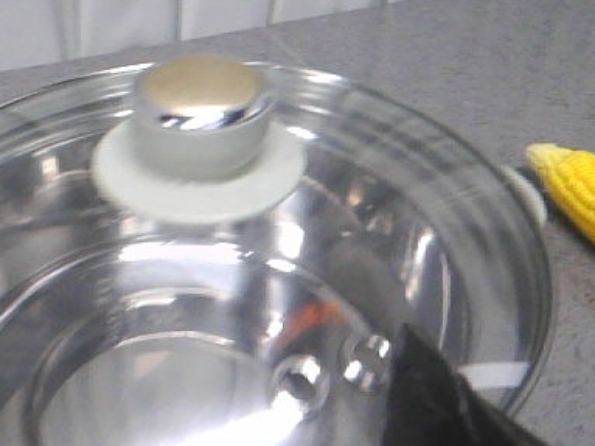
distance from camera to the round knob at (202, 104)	8.9 inches.
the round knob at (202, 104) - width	1.6 inches.
